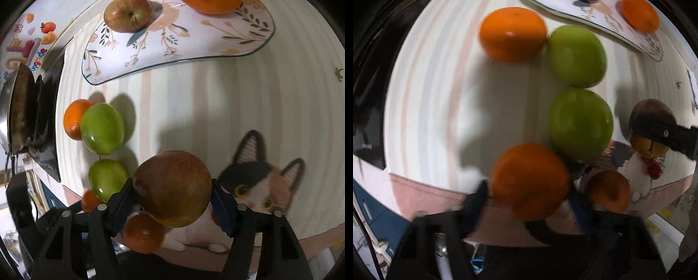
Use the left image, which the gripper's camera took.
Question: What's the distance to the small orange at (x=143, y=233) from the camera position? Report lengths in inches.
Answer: 4.9

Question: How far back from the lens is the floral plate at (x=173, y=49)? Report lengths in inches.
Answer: 4.7

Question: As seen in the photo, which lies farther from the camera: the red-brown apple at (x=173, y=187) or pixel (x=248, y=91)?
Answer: pixel (x=248, y=91)

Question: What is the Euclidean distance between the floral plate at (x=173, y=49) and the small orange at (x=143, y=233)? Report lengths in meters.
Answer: 0.210

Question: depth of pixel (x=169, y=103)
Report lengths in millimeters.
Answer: 140

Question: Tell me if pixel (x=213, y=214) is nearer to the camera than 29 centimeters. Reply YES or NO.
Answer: YES

